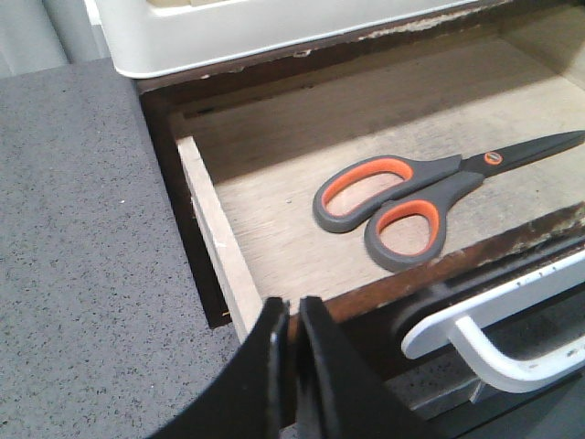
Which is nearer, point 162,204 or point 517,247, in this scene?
point 517,247

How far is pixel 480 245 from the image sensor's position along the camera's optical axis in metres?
0.17

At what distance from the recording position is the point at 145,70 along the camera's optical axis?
0.689ft

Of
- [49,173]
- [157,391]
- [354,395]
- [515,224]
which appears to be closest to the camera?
[354,395]

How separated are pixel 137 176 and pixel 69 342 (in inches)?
7.61

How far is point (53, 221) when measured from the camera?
0.44 meters

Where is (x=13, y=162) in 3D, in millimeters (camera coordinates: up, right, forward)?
(42, -318, 514)

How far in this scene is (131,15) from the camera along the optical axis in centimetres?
19.5

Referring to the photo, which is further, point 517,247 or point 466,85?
point 466,85

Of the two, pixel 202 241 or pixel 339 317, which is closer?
pixel 339 317

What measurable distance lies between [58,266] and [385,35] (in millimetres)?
338

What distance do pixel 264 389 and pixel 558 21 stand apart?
0.41 metres

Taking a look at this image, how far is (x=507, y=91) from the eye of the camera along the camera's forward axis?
0.36 meters

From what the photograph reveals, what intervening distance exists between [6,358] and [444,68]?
41.2 cm

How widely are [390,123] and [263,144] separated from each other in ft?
0.31

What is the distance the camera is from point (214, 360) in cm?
33.3

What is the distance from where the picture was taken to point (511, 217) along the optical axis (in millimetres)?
275

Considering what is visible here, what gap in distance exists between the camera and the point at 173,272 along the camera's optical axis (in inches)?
15.46

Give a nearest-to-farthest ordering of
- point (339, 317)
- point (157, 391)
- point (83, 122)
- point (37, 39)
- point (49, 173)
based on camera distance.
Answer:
point (339, 317) < point (157, 391) < point (49, 173) < point (83, 122) < point (37, 39)

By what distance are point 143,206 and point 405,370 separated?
0.33 meters

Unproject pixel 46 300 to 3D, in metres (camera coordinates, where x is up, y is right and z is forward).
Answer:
(-0.084, -0.206, 0.378)

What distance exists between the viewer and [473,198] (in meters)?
0.28

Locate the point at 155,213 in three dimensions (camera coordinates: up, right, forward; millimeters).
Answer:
(-14, -137, 447)
